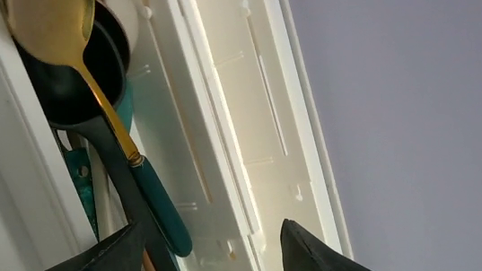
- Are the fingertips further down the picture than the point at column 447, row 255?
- No
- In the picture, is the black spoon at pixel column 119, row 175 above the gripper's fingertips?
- Yes
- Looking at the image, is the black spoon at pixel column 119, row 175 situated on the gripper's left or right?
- Left
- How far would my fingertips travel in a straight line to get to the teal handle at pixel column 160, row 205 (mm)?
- 49 mm
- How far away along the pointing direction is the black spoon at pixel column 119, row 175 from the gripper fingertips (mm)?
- 33 mm
